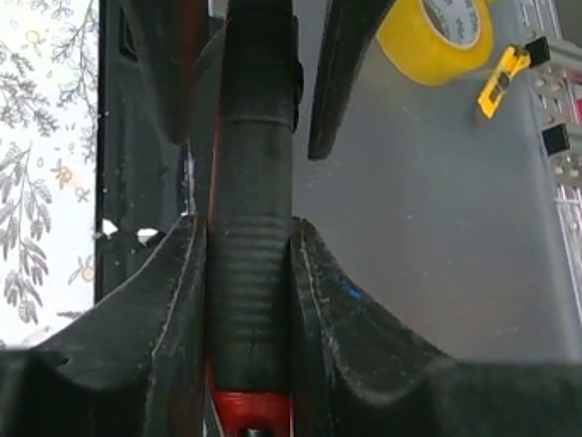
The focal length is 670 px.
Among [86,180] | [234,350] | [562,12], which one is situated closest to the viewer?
[234,350]

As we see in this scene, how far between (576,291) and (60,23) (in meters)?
0.57

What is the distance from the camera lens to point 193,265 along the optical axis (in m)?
0.11

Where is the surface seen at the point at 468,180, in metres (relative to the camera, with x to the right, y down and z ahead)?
(0.171, -0.038, 0.654)

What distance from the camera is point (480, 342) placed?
1.999ft

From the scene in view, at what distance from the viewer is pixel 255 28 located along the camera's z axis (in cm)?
15.1

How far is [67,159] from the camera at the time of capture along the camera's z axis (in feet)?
1.38

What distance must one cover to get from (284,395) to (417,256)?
48.4cm

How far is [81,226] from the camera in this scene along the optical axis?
1.366ft

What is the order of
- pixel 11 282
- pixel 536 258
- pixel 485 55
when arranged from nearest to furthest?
pixel 11 282 → pixel 485 55 → pixel 536 258

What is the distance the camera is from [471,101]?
69.0 centimetres

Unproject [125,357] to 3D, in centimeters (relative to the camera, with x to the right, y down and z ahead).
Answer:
(-1.8, 1.5, 7.4)

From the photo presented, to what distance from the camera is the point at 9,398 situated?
33 millimetres

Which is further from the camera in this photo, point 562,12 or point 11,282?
point 562,12

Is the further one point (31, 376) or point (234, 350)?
point (234, 350)

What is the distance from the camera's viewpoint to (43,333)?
15.36 inches

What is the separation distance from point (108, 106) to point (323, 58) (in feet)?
1.11

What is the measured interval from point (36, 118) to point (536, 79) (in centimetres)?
57.5

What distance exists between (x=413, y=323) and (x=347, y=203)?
11.3 cm

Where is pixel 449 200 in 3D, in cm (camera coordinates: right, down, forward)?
(14.7, -1.8, 63.1)

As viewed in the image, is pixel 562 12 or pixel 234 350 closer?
pixel 234 350

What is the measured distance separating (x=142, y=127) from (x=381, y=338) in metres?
0.40

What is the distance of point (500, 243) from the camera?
661mm
